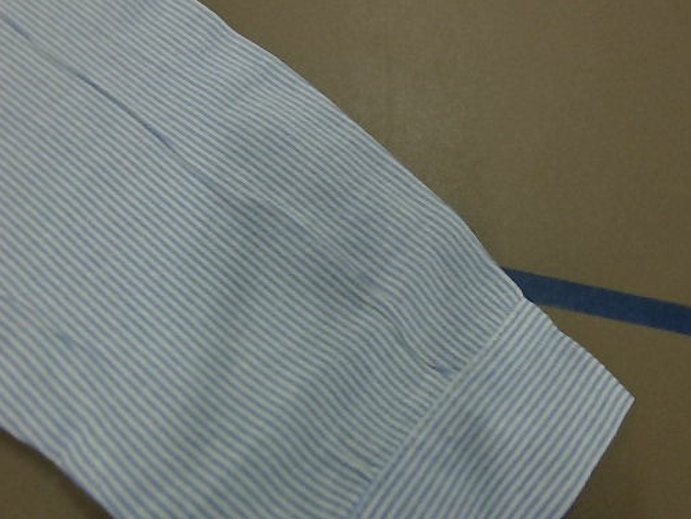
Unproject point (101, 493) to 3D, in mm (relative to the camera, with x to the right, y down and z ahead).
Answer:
(-61, 58, 159)

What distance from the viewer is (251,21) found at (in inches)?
9.34

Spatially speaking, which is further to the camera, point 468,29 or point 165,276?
point 468,29

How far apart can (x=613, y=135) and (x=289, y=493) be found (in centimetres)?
16.6

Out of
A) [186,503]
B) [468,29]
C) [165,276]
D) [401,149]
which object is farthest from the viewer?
[468,29]

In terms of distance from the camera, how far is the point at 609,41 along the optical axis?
0.248 metres

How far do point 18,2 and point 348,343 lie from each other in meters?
0.172

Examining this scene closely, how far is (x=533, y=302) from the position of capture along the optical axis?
0.646 feet

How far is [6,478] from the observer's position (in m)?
0.164

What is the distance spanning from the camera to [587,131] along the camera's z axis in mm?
228

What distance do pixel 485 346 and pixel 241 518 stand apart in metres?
0.082

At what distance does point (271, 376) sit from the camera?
17.5cm

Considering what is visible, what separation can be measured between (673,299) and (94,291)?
0.584ft

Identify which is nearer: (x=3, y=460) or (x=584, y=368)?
(x=3, y=460)

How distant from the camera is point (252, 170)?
7.98 inches

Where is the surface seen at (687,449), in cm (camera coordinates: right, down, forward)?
(9.9, 5.5, 18.1)

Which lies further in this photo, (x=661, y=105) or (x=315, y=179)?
(x=661, y=105)

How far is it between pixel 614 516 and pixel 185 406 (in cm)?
12.0

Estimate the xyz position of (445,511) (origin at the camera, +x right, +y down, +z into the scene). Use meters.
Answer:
(0.026, 0.066, 0.164)

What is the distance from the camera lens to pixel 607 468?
177 mm

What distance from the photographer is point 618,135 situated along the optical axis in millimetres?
228

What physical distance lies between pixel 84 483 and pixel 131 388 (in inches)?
1.00

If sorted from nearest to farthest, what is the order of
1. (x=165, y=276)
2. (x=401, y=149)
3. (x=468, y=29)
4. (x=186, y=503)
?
1. (x=186, y=503)
2. (x=165, y=276)
3. (x=401, y=149)
4. (x=468, y=29)
